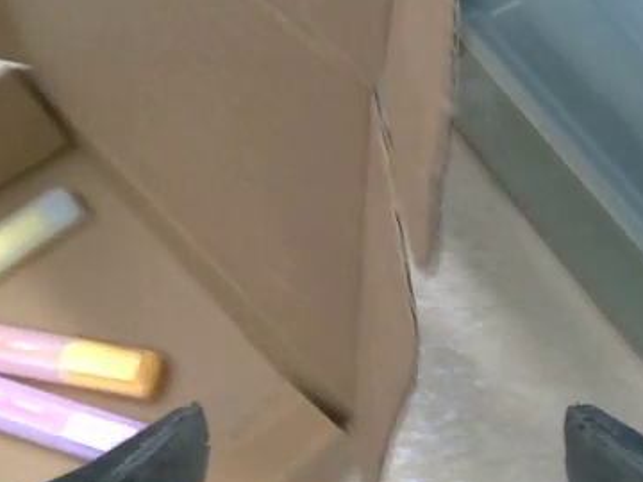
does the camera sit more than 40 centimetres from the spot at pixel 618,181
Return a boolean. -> false
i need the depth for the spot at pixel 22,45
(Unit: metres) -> 0.385 metres
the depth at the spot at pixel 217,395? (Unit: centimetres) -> 38.2 centimetres
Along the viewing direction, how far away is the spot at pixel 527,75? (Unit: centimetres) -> 30.6 centimetres
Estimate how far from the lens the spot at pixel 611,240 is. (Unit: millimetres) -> 305 millimetres
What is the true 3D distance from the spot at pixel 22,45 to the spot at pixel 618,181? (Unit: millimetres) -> 282 millimetres
